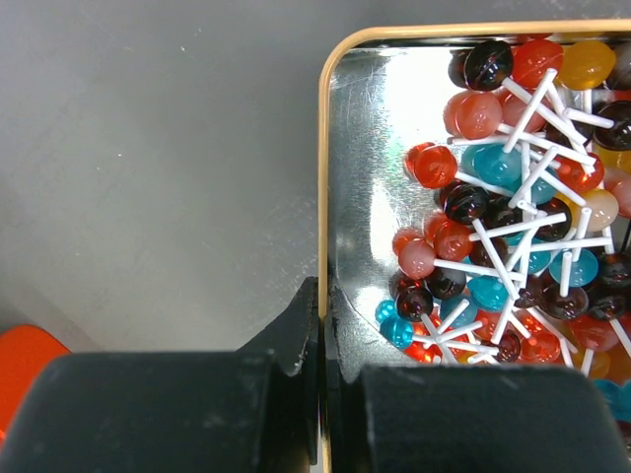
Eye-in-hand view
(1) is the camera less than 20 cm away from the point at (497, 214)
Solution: Yes
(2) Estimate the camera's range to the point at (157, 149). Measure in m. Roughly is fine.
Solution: 0.17 m
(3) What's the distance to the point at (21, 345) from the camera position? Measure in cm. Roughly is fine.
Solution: 22 cm
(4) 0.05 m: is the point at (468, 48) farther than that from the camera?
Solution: Yes
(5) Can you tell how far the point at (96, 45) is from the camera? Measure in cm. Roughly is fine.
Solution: 16 cm
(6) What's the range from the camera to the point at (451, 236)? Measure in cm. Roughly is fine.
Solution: 14 cm
